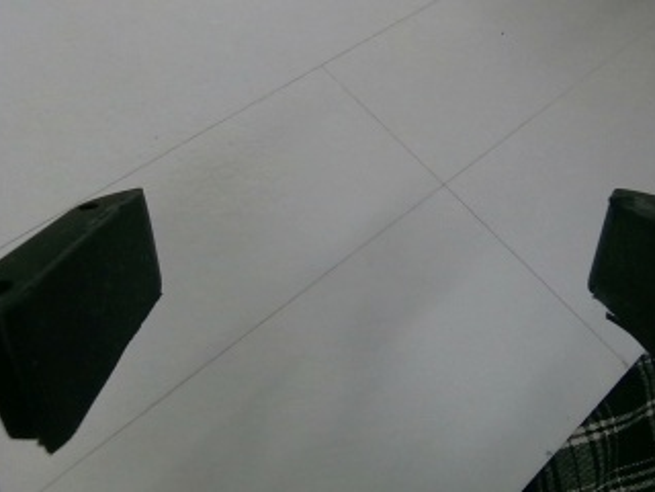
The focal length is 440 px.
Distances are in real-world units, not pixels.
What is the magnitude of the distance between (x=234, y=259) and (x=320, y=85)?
0.103 meters

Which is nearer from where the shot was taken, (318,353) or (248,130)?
(318,353)

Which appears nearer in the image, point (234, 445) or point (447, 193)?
point (234, 445)

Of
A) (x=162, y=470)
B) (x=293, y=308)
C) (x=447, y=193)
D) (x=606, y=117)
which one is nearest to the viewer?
(x=162, y=470)

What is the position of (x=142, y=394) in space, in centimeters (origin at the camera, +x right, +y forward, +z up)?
(-6.7, 16.2, -5.4)

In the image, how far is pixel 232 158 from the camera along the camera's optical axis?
207 mm

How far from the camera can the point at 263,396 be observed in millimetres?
163

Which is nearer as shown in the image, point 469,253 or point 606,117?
point 469,253

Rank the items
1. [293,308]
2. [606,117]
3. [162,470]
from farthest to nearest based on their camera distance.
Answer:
[606,117] > [293,308] > [162,470]

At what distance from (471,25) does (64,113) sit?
218mm

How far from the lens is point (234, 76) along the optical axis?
8.95 inches

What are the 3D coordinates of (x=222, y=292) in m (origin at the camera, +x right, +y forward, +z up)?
(-0.042, 0.180, -0.019)

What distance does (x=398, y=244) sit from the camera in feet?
0.625

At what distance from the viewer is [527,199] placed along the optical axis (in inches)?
7.94

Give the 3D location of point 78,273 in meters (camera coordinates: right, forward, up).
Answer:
(-0.038, 0.069, -0.004)

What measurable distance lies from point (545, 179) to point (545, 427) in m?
0.111

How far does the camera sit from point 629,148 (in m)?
0.215

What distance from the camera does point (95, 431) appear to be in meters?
0.156

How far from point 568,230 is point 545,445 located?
3.66 inches

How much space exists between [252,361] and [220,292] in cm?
3.1

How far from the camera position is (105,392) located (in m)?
0.162

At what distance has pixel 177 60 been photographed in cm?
23.1

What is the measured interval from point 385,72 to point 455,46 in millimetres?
45
